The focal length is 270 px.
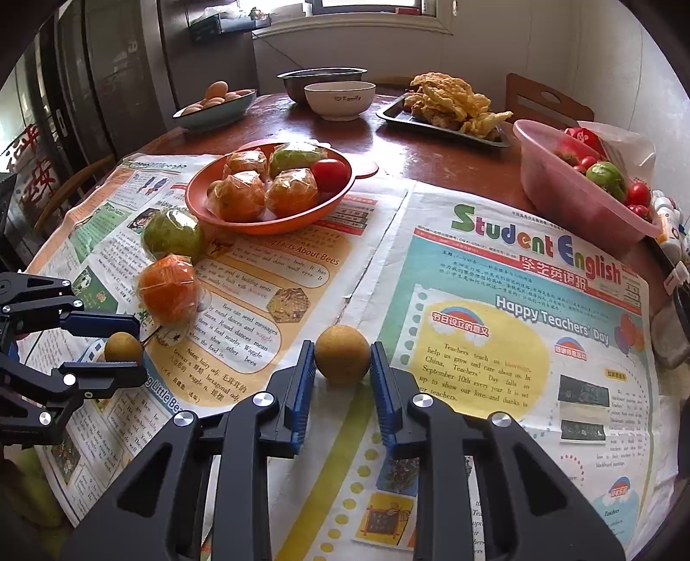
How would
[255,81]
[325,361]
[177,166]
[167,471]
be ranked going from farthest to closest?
[255,81], [177,166], [325,361], [167,471]

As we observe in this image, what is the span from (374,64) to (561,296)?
1.212m

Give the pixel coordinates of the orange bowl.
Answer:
(242, 220)

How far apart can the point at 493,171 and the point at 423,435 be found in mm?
305

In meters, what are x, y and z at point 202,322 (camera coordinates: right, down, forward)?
(-0.084, 0.023, 0.144)

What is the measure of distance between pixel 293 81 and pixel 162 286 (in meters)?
0.473

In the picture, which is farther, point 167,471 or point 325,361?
point 325,361

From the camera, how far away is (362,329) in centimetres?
13.9

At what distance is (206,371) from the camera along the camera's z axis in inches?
4.89

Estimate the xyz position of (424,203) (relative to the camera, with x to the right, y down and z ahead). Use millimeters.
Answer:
(68, -67, 204)

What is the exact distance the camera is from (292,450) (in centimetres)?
6.6

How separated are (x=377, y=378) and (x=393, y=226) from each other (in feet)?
0.403

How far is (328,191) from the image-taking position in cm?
19.3

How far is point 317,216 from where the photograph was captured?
0.565ft

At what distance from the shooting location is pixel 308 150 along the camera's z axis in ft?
0.655

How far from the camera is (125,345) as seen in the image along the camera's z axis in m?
0.112

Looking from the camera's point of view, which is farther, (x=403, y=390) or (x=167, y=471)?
(x=403, y=390)

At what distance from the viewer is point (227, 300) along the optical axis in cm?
15.3
